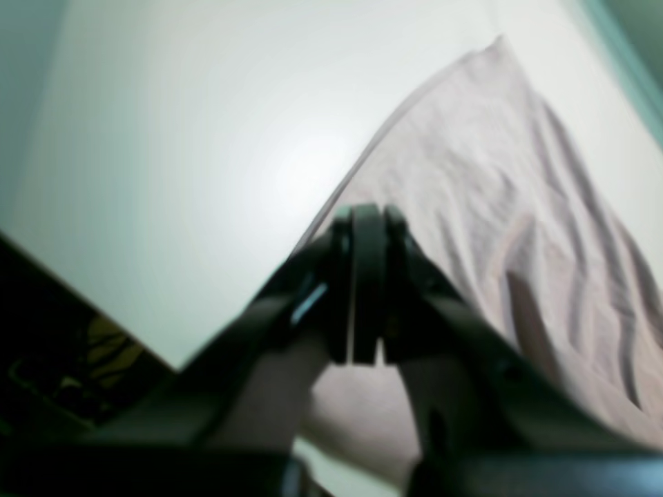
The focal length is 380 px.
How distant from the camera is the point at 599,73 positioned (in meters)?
0.52

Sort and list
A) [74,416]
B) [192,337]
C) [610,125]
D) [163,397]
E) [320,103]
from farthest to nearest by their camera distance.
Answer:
[74,416], [610,125], [320,103], [192,337], [163,397]

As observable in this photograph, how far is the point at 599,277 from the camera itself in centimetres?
41.3

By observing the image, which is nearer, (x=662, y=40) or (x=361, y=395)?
(x=361, y=395)

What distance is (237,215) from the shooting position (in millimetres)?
267

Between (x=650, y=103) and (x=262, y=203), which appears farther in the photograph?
(x=650, y=103)

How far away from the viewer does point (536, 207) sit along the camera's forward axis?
1.283ft

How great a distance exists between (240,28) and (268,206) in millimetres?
150

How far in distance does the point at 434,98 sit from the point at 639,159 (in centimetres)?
37.0

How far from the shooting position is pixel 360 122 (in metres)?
0.33

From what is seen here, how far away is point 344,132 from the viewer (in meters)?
0.32

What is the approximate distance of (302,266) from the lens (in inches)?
3.67

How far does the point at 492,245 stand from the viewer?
0.35m

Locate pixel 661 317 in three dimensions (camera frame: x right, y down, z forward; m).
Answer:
(0.432, 0.091, 0.455)

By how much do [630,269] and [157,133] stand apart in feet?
1.76

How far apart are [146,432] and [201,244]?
8.31 inches

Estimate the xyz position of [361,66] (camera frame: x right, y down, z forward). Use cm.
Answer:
(2.8, -16.7, 34.5)

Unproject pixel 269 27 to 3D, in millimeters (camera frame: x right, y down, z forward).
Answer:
(-51, -184, 317)

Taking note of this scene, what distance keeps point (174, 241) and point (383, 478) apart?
21.7cm

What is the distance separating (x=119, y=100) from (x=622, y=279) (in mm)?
543

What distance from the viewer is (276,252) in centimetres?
27.0

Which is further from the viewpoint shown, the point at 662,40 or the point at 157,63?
the point at 662,40

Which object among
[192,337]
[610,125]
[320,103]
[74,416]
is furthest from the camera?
[74,416]
